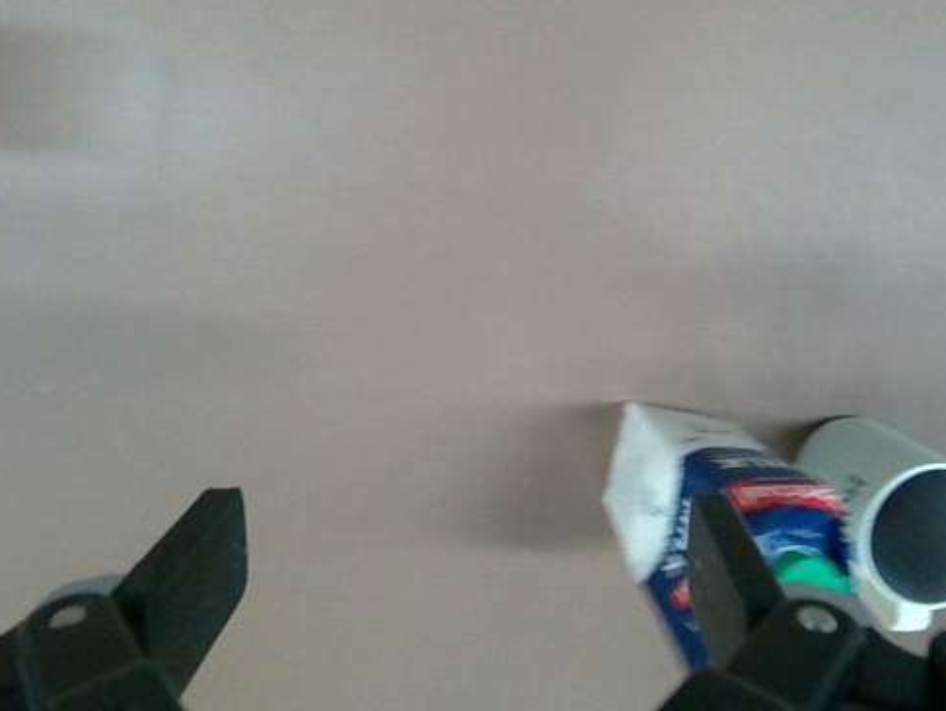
Looking at the image, is the cup at column 925, row 517 situated on the gripper's left or right? Use a full sentence.
Answer: Relative to my fingers, the cup at column 925, row 517 is on my right.
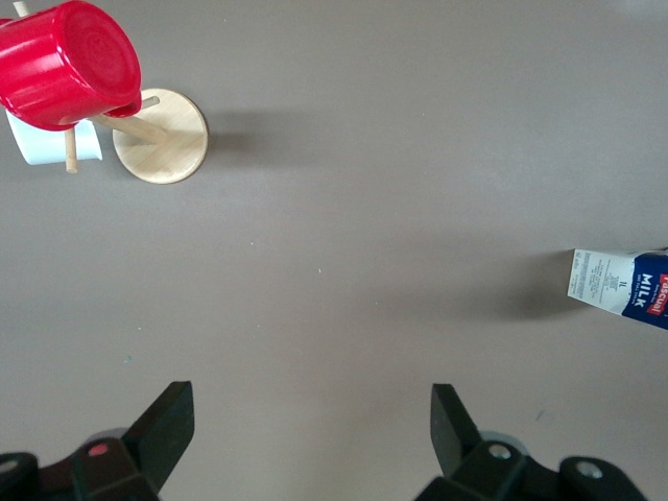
Looking at the image, is the cup at column 68, row 57 situated on the gripper's left or right? Use a full sentence.
Answer: Relative to my fingers, the cup at column 68, row 57 is on my left.
